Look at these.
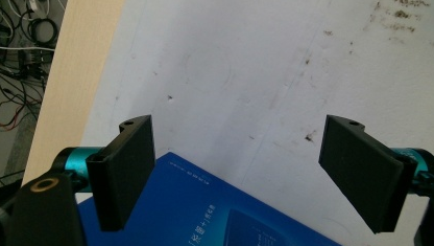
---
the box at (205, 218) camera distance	18 centimetres.
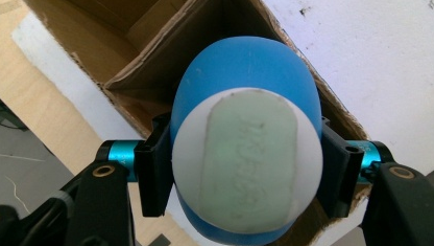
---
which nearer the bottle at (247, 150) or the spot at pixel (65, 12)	The bottle at (247, 150).
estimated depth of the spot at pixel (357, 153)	7 centimetres.
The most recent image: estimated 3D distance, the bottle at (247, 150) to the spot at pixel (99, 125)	31 centimetres.
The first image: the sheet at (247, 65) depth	24 centimetres.
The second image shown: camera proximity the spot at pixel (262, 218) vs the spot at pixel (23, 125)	The spot at pixel (262, 218).
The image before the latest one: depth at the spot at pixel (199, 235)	16 centimetres.
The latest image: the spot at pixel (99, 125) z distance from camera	32 centimetres.
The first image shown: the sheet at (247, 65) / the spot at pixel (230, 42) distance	3 centimetres.
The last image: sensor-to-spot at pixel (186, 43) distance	18 centimetres.
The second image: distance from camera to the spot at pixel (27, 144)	110 centimetres.
